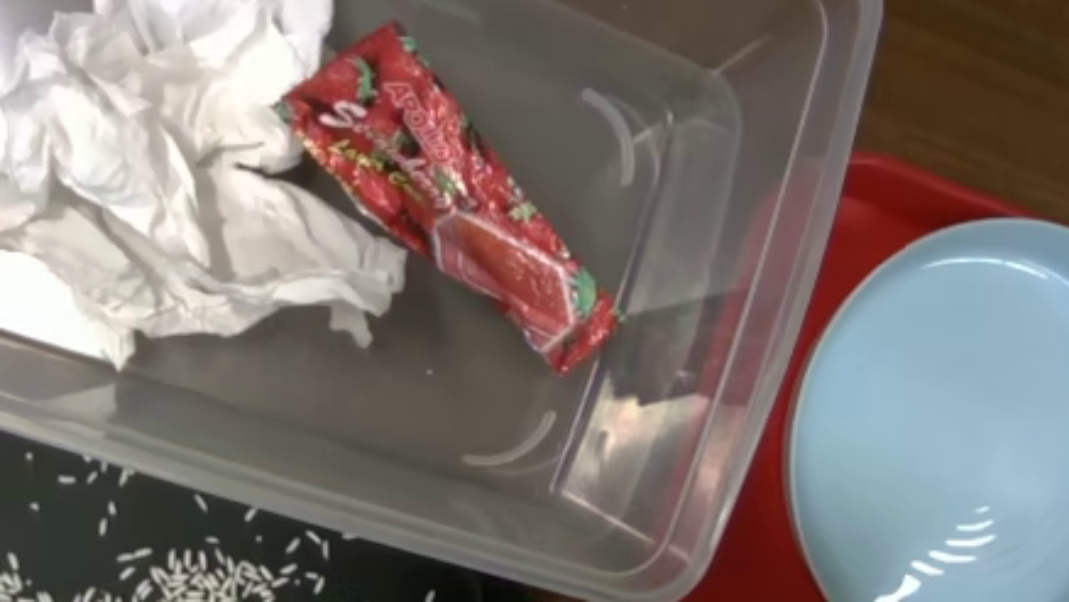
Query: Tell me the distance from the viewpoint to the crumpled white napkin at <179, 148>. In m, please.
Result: 0.241 metres
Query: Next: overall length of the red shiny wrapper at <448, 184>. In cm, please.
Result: 13.5 centimetres
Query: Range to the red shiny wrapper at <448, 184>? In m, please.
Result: 0.276 metres
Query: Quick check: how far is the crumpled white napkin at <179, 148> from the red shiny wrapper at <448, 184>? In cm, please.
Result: 8.9 centimetres
